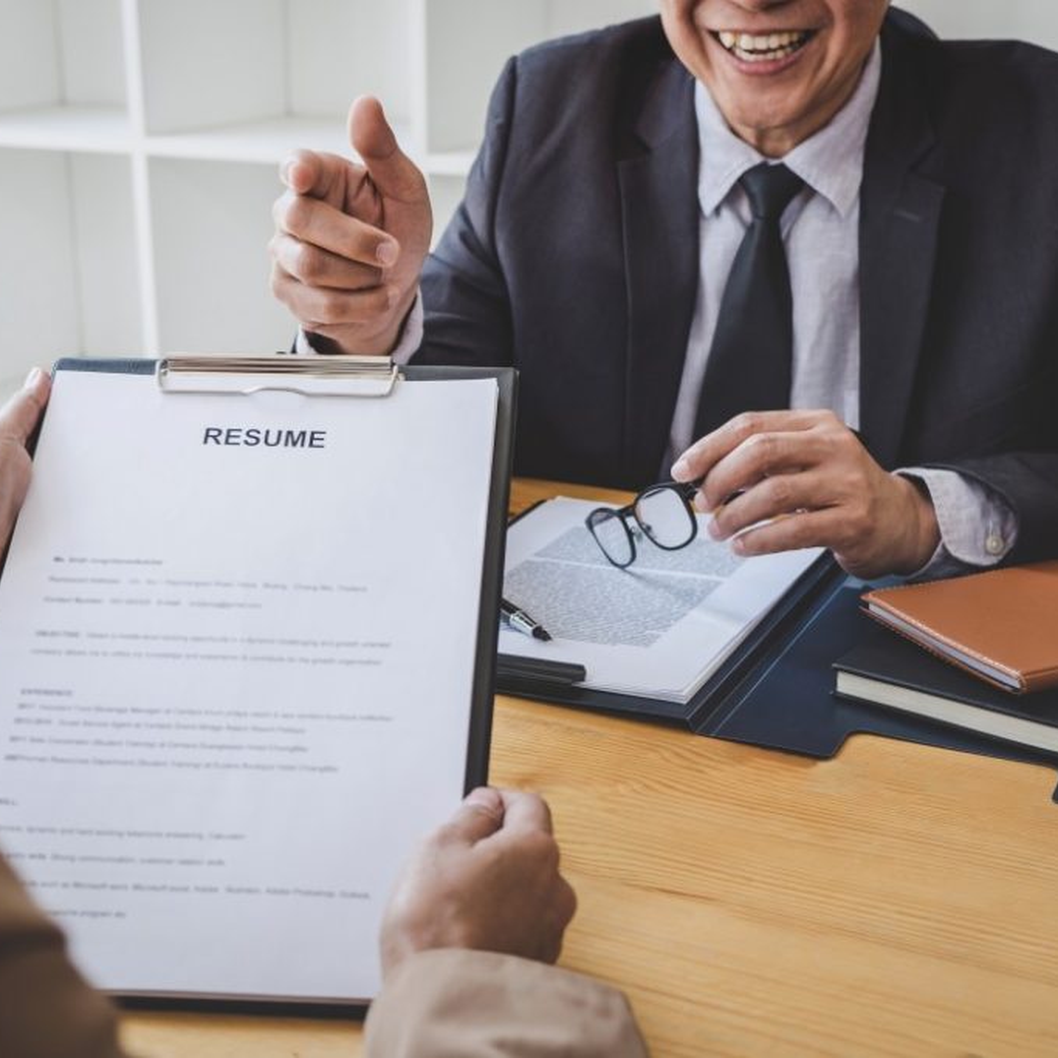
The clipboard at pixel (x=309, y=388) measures 24.7 cm across.
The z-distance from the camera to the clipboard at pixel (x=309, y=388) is 112.3 cm.
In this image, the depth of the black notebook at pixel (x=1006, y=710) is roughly 117.4 cm.
